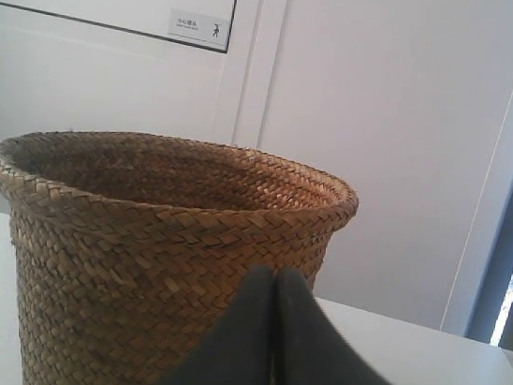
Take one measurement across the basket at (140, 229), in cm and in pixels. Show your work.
Actual span: about 20.2 cm
Edges: (18, 284), (328, 239)
Span in pixels = sqrt((328 - 18)^2 + (284 - 239)^2) = 313 px
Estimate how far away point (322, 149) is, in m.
1.02
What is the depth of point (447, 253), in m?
1.04
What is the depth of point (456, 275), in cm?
104.5
